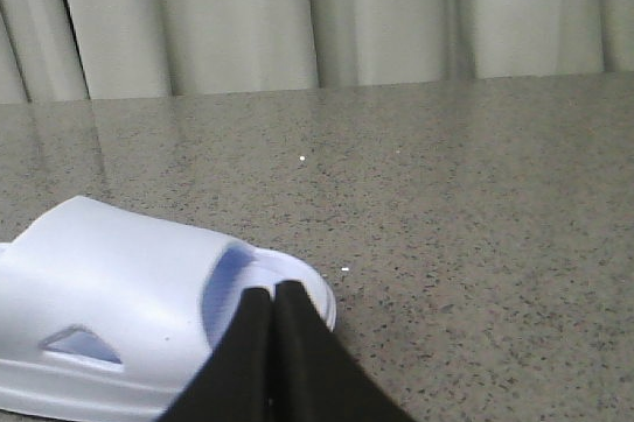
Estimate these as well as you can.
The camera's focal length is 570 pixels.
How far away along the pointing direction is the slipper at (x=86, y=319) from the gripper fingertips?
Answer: About 7.7cm
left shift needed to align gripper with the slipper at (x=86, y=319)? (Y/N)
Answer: Y
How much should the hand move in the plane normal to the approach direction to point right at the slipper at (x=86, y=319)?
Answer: 6.7cm left and 5.2cm down
